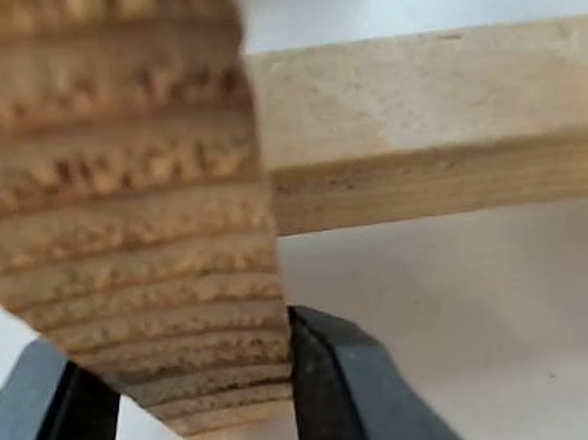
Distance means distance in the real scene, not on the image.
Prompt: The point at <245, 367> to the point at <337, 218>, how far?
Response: About 4.3 cm.

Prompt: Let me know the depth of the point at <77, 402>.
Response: About 6.1 cm.

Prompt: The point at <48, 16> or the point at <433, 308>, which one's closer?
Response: The point at <48, 16>.

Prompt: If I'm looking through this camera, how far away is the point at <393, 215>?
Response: About 11.4 cm.

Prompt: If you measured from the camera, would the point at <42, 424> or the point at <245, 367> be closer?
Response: The point at <42, 424>.

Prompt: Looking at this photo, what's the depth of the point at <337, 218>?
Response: About 11.0 cm.

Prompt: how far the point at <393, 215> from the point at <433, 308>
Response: About 2.6 cm.

